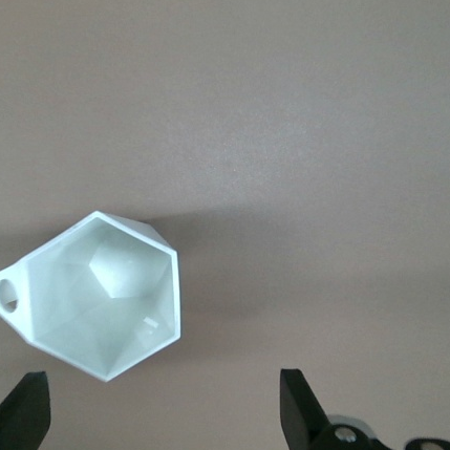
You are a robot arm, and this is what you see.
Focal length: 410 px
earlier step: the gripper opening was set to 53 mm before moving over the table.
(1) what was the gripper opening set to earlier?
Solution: the gripper opening was set to 53 mm.
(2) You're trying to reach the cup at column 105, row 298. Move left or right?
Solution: left
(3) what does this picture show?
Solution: a white six-sided cup with a small holed tab sits on a plain greyish-beige surface, with black gripper fingers at the bottom edge.
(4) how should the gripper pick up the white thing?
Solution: gently, by its rim or sides
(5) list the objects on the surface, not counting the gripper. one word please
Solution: cup
